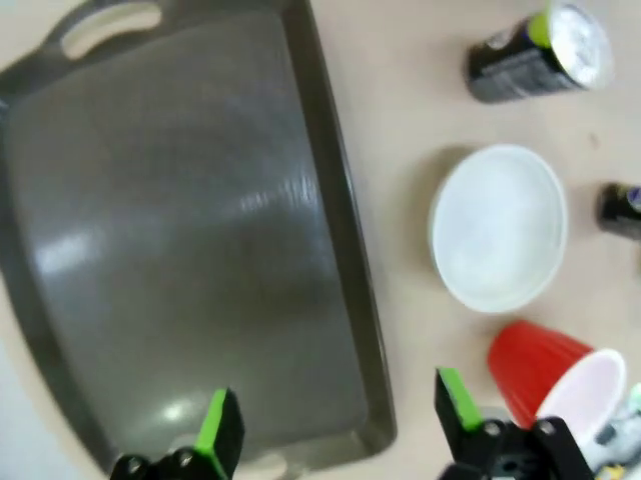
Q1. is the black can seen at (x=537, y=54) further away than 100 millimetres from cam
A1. yes

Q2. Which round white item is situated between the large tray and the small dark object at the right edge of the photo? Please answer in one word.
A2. Bowl

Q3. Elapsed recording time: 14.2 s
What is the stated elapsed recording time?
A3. The stated elapsed recording time is 14.2 s.

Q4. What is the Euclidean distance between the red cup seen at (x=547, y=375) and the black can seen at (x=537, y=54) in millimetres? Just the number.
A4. 206

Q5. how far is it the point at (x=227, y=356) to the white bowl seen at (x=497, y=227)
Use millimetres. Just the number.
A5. 237

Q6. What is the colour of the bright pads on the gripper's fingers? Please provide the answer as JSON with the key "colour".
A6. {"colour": "green"}

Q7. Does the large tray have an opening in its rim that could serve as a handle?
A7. Yes, the large tray has a handle opening in its rim.

